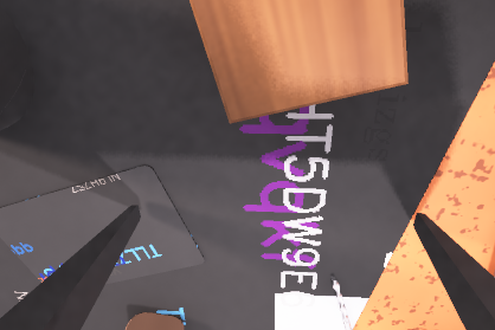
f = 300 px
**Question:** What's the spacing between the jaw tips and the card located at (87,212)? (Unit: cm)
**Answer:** 7.9 centimetres

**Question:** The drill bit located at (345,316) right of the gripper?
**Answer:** Yep

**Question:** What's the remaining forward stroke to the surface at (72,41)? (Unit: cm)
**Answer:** 0.5 centimetres

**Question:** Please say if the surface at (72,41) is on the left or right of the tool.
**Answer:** Left

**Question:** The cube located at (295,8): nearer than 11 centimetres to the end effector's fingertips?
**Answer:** Yep

